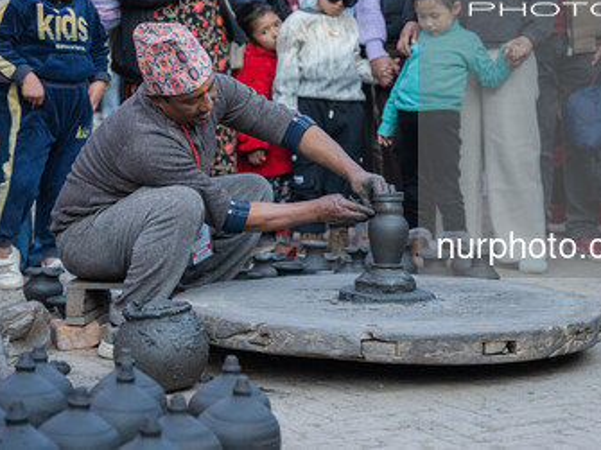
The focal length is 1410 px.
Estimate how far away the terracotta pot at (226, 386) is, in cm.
385.5
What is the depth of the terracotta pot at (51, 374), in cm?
394.5
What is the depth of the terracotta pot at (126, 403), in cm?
369.3
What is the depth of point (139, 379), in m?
3.840
